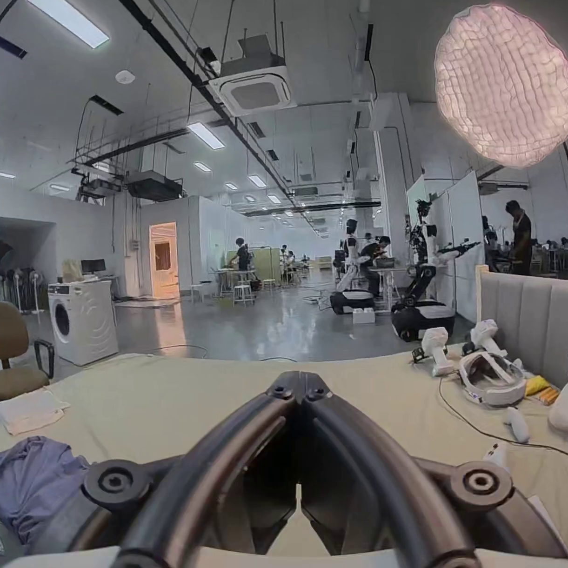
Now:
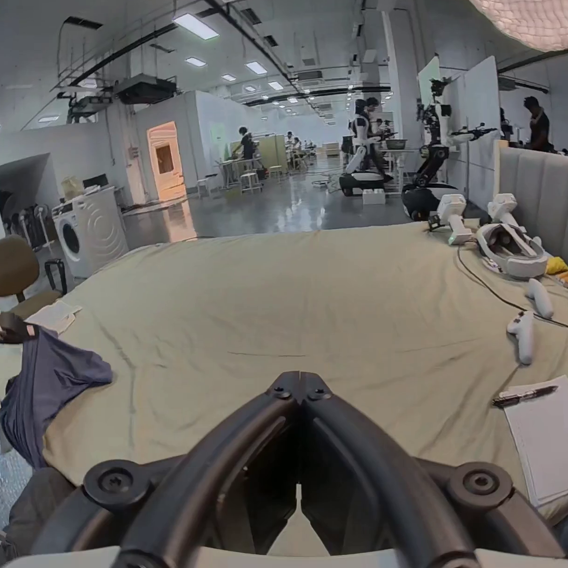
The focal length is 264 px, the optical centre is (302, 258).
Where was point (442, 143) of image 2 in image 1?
[428, 262]
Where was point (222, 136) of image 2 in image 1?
[220, 244]
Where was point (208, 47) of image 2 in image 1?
[215, 155]
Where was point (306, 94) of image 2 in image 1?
[302, 208]
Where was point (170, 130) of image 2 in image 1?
[172, 229]
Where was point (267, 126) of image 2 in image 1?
[263, 237]
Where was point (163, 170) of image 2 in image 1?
[159, 266]
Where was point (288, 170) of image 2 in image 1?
[281, 283]
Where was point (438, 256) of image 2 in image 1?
[420, 393]
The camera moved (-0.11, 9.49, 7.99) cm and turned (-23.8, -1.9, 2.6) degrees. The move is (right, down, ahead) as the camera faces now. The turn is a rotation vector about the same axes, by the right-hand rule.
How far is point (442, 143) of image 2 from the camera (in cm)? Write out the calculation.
Same point in image 1: (428, 262)
Lens distortion: too large to triangulate
Estimated depth ≈ 224.7 cm
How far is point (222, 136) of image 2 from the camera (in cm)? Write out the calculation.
Same point in image 1: (220, 244)
Lens distortion: too large to triangulate
Estimated depth ≈ 678.3 cm
